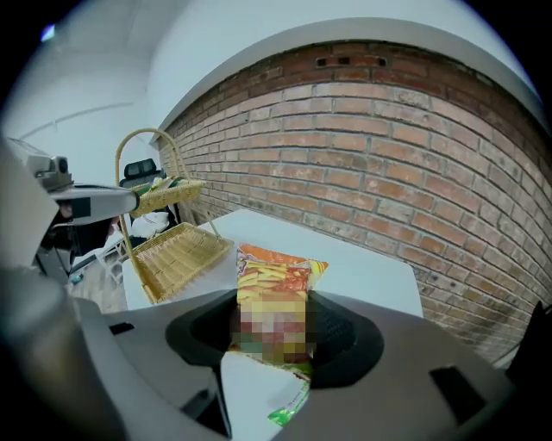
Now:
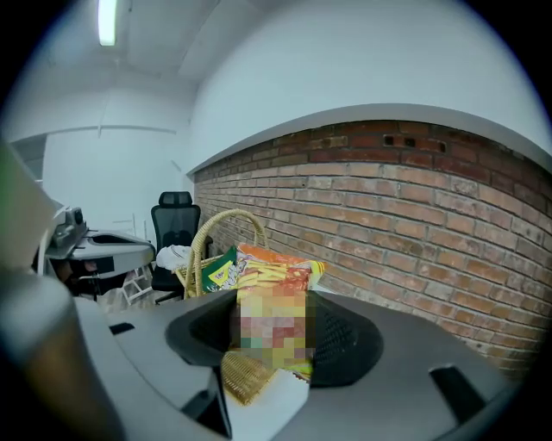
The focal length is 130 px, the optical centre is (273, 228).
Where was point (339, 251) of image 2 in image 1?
[283, 178]
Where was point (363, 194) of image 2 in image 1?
[298, 115]
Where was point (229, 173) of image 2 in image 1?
[186, 129]
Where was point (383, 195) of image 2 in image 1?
[317, 112]
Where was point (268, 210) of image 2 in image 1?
[221, 154]
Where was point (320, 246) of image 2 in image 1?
[266, 177]
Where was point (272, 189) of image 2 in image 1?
[222, 132]
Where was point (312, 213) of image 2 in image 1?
[256, 145]
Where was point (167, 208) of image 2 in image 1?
[133, 178]
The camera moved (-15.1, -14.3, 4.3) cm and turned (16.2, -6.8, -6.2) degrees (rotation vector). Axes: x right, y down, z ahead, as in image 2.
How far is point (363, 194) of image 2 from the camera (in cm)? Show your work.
Match in image 1: (298, 115)
Lens distortion: too large to triangulate
Estimated depth: about 41.1 cm
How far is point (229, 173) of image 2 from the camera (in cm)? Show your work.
Match in image 1: (186, 129)
Lens distortion: too large to triangulate
Estimated depth: about 102.2 cm
